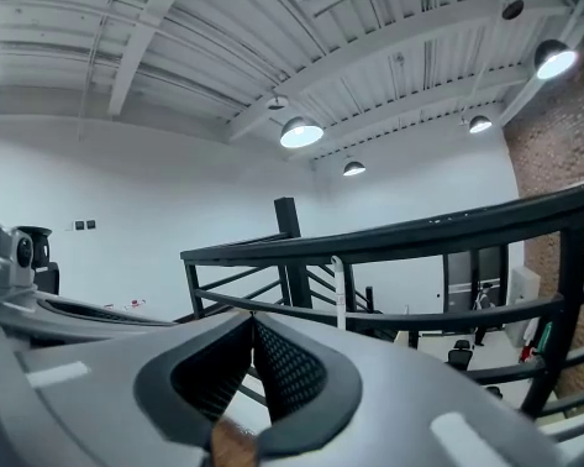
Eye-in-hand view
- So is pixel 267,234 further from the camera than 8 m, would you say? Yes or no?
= No.
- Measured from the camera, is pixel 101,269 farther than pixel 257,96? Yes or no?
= No.
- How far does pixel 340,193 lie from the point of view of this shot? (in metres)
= 5.57
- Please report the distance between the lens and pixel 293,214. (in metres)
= 1.80
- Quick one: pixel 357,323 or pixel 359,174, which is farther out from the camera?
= pixel 359,174
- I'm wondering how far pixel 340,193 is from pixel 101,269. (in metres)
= 5.67
